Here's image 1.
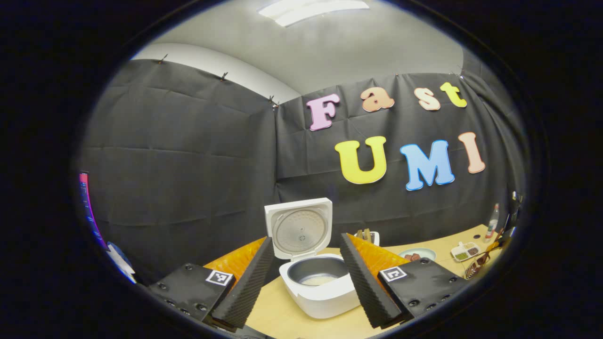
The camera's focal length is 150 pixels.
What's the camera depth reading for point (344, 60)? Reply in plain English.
Around 1.844 meters.
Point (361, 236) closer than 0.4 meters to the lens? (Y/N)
N
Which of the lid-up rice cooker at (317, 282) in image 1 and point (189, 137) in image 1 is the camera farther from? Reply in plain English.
Point (189, 137) in image 1, I'd say.
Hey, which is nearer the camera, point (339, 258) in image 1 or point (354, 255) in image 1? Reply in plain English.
Point (354, 255) in image 1 is in front.
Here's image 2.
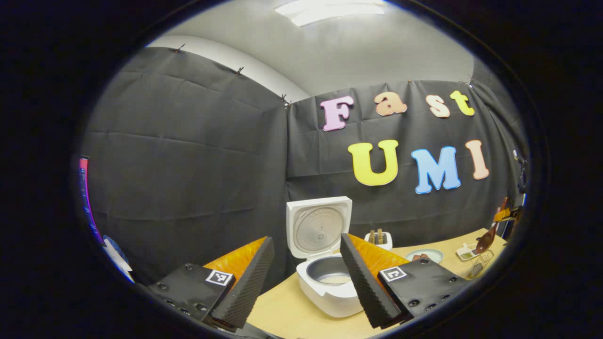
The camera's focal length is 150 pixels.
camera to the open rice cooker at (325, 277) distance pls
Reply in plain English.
About 0.466 meters.
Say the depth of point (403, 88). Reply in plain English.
Close to 0.891 meters.
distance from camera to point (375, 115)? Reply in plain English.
Around 1.002 meters.
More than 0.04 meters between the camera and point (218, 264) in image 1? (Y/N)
Y
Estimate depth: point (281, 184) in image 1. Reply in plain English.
The camera is 1.257 meters from point (281, 184) in image 1.
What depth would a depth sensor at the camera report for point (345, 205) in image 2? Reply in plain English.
Looks like 0.544 meters.
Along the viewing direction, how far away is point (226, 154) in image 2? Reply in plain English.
The camera is 0.836 meters from point (226, 154) in image 2.
